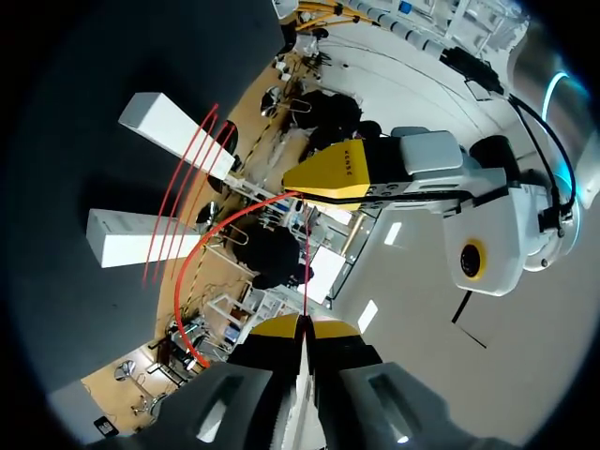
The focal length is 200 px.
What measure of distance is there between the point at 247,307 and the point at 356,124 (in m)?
3.26

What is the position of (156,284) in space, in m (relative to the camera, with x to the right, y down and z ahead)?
(-0.465, 0.172, 0.471)

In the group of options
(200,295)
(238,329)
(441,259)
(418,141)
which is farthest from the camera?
(238,329)

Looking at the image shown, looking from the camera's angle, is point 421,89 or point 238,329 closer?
point 421,89

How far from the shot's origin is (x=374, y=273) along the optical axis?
4369 mm

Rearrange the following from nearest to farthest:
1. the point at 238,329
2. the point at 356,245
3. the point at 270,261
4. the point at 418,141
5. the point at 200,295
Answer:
the point at 418,141 < the point at 270,261 < the point at 200,295 < the point at 238,329 < the point at 356,245

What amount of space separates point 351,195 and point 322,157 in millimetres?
26

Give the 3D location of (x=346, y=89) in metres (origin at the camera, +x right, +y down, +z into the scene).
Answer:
(0.652, -2.205, 2.499)

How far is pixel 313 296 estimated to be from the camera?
218.9cm

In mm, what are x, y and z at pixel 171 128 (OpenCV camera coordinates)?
(-209, -157, 226)

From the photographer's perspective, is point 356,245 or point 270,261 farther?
point 356,245

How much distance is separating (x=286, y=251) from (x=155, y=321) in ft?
4.16

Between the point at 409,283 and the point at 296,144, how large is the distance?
2950mm

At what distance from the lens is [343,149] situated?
95mm

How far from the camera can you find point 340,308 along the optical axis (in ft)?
16.45

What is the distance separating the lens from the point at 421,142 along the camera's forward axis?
78mm

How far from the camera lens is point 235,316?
407.7 centimetres

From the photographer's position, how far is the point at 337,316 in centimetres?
493.7

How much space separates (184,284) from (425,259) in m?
3.25

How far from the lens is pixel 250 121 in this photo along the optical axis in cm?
170.6

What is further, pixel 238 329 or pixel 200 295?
pixel 238 329

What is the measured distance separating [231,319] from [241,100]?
2840 millimetres

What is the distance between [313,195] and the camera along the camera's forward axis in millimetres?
122
